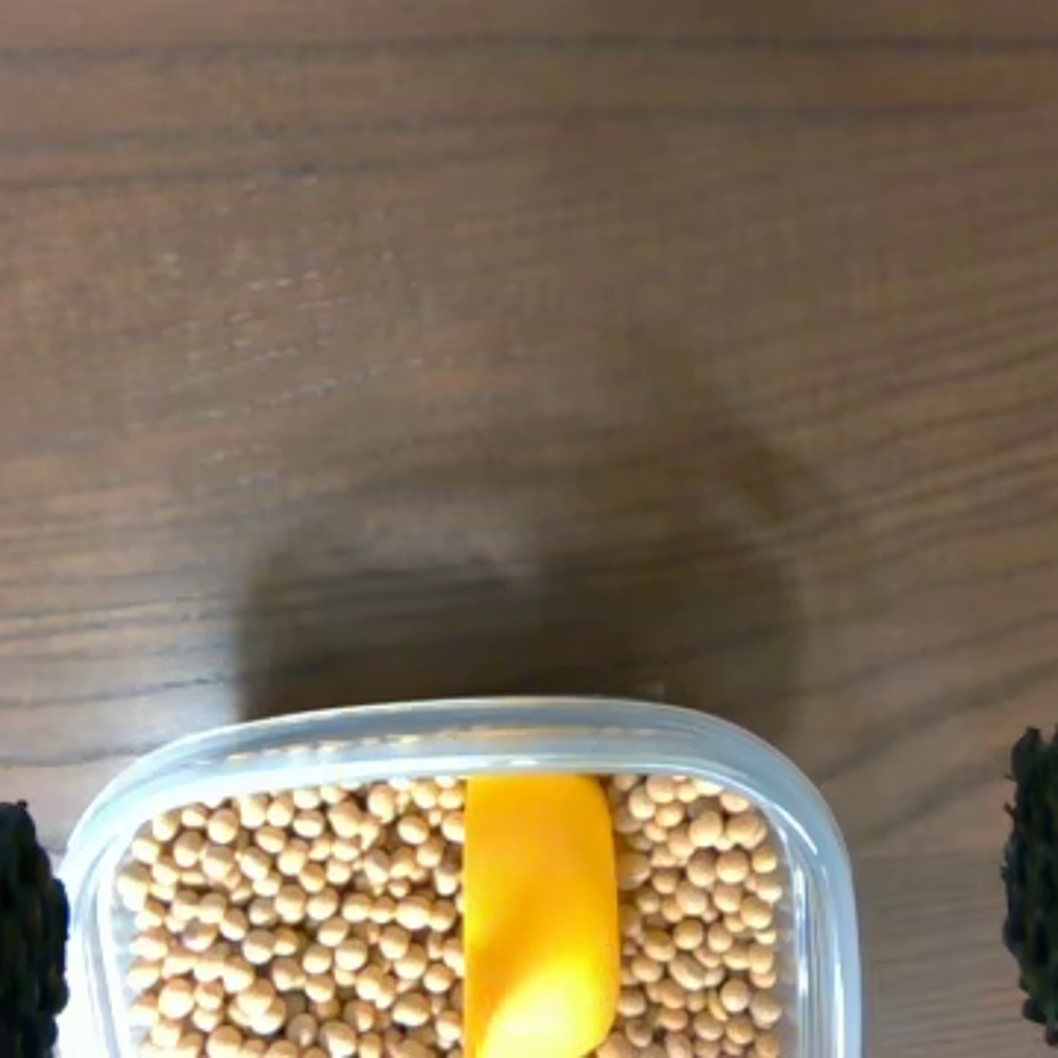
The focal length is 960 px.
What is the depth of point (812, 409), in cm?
24.1
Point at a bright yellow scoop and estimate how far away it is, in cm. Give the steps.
Position in the image: (542, 850)
Opposite edges: (465, 916), (615, 916)
Span in the image = 615 - 465 = 150 px
Real span: about 3.0 cm
Distance from the camera = focal length * real span / span in the image = 960 * 3.0 / 150 = 19.2 cm
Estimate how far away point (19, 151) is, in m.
0.235
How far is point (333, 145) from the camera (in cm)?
23.3
